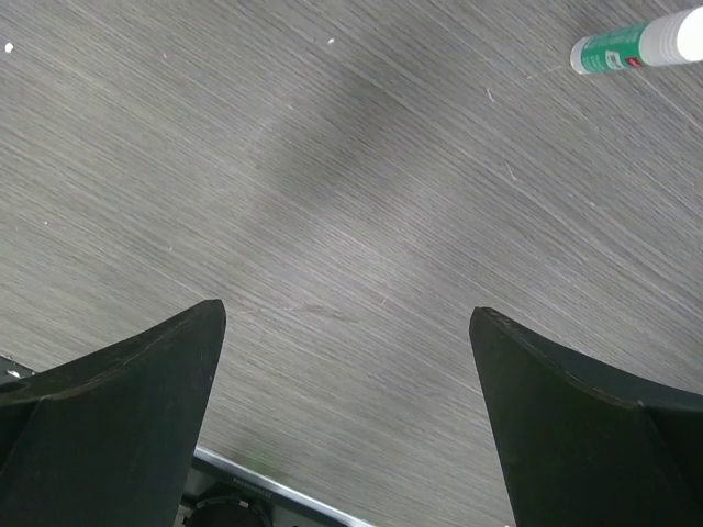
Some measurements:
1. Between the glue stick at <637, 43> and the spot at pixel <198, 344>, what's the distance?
Just about 21.7 centimetres.
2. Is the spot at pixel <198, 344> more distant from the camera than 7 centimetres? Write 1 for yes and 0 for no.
1
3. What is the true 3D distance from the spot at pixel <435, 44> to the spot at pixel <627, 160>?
14.0 centimetres or so.
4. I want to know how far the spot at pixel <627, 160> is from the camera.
It's 26.5 centimetres away.
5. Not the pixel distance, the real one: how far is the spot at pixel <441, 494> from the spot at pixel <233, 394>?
Just about 19.2 centimetres.
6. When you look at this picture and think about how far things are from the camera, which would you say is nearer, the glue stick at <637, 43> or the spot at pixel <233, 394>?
The glue stick at <637, 43> is closer to the camera.
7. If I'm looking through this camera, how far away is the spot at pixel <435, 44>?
The camera is 23.8 centimetres from the spot at pixel <435, 44>.
